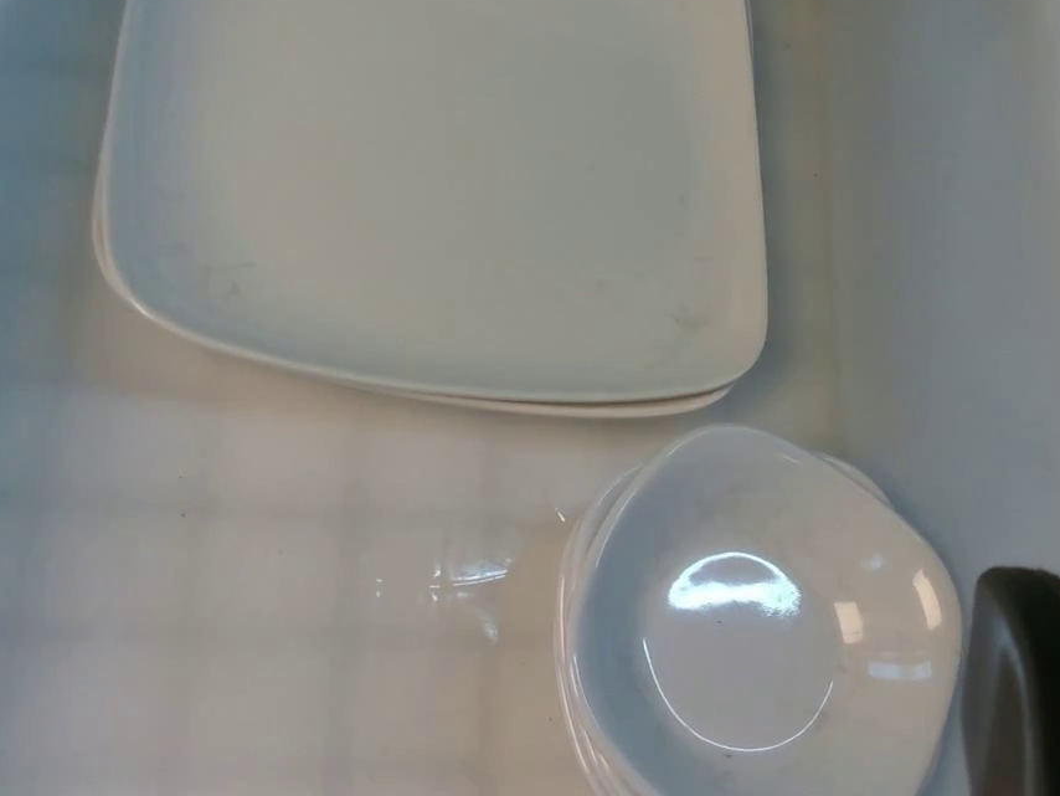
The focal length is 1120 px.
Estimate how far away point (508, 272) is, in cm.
41.6
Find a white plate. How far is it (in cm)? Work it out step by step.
Location: (432, 167)
Endpoints: (102, 152), (756, 152)
Span in pixels = 756 - 102 = 654 px
Real span ≈ 24.5 cm
Distance from the camera = focal length × real span / span in pixels = 1120 × 24.5 / 654 = 42.0 cm
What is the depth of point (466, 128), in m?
0.433
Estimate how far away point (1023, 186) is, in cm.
38.1
